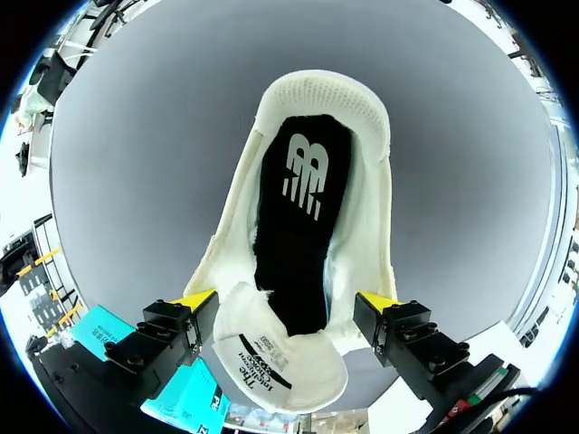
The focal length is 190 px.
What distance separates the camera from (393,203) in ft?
0.545

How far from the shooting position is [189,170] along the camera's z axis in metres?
0.175

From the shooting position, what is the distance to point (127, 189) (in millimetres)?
189

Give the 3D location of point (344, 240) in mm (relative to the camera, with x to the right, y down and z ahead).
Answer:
(41, 13, 136)

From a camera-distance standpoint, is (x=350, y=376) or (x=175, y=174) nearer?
(x=175, y=174)

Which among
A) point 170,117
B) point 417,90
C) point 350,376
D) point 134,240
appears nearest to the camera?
point 417,90

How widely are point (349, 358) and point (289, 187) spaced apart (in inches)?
10.98

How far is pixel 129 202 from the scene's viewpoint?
194 mm

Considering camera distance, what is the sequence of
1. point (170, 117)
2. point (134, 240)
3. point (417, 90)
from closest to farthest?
point (417, 90) < point (170, 117) < point (134, 240)

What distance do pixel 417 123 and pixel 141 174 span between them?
31.7 centimetres

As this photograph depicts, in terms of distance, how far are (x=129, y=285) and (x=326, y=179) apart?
36.0cm

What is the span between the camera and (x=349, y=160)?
12.7cm

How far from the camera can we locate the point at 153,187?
7.26 inches

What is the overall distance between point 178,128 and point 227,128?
61 millimetres

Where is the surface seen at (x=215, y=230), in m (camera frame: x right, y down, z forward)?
(-0.076, 0.009, 0.191)

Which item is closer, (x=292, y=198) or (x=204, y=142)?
(x=292, y=198)

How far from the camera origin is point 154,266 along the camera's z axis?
8.57 inches

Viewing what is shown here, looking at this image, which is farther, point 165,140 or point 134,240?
point 134,240

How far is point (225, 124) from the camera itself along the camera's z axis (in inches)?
6.27

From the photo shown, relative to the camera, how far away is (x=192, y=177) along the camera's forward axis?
0.177 meters

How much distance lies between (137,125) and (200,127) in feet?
0.348

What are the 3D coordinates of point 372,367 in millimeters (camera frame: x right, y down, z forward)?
(151, 261, 243)

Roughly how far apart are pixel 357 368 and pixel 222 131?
0.399 m
